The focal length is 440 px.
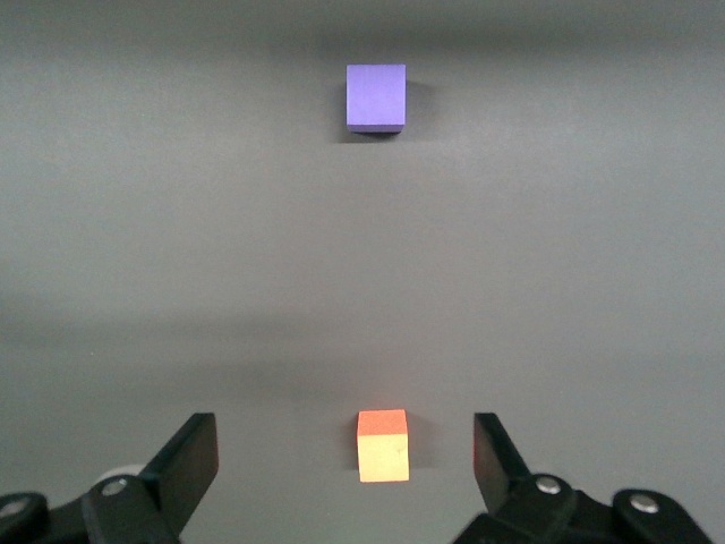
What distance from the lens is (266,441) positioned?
0.590 m

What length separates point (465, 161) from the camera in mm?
521

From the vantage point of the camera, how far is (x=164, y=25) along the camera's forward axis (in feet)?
1.635

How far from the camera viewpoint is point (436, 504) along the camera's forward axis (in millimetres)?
604

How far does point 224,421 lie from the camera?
0.586 m

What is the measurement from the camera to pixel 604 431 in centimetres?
58.0

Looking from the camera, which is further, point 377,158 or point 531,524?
point 377,158

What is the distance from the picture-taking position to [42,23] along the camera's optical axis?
0.500 metres

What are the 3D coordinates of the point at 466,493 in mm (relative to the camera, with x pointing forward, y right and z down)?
(600, 139, 303)

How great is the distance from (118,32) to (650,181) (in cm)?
64.9

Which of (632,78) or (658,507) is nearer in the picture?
(658,507)

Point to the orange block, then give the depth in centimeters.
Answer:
[383,444], 52.1 centimeters

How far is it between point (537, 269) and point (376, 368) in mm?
238

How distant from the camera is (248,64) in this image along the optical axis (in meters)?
0.504

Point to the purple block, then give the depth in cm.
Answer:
(375,96), 45.7 cm

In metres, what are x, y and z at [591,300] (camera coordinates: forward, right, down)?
(0.548, 0.285, 0.034)

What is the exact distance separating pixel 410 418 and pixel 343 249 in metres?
0.241

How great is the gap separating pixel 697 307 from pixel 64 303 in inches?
31.76

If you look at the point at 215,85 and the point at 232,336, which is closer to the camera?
the point at 215,85
